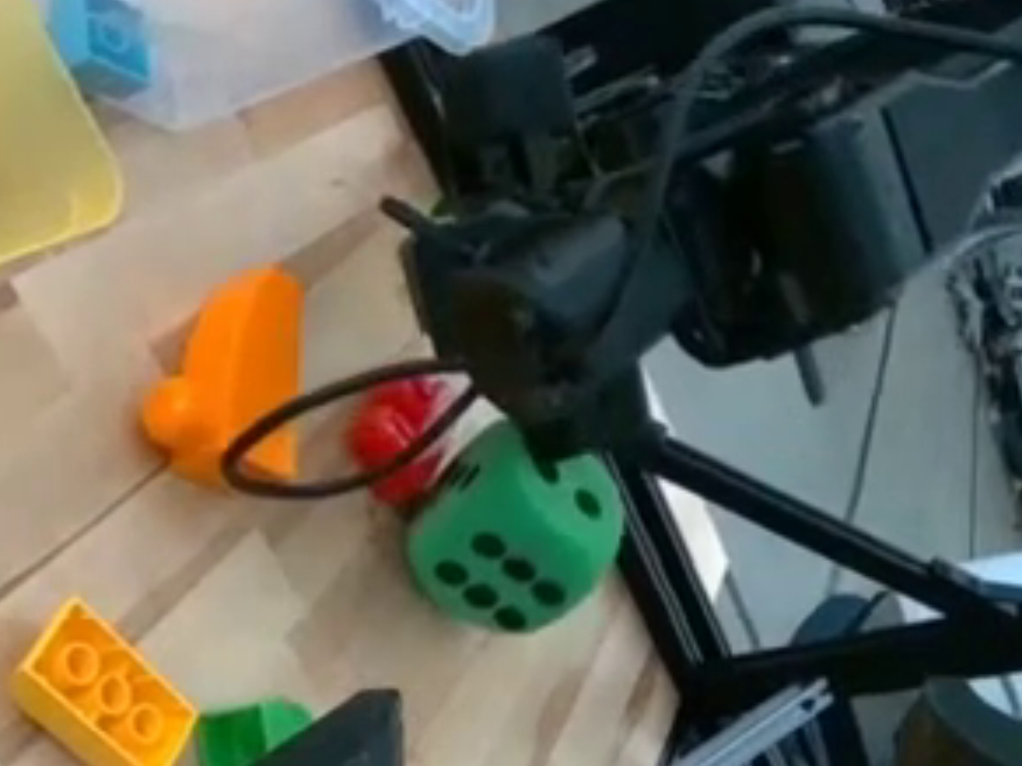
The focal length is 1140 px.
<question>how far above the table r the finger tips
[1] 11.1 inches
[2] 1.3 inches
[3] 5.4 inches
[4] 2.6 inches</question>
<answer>1</answer>
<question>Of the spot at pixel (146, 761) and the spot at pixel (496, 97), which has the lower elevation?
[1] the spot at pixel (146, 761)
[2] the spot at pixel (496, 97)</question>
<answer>1</answer>
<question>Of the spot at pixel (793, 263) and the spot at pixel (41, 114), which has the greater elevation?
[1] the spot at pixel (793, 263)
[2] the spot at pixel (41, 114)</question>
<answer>1</answer>
